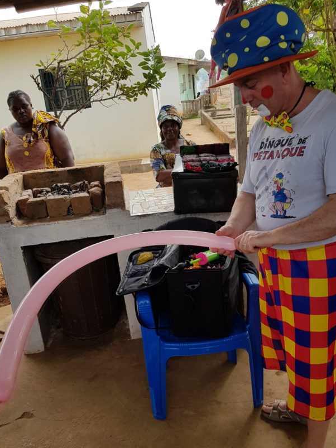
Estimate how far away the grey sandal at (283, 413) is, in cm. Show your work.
Endpoints: (261, 416), (305, 418)
True span ≈ 22.3 cm
Span in pixels = √((305 - 261)² + (418 - 416)²) = 44 px
Focal length ≈ 430 px
Distance from the camera = focal length × true span / span in pixels = 430 × 22.3 / 44 = 217.9 cm
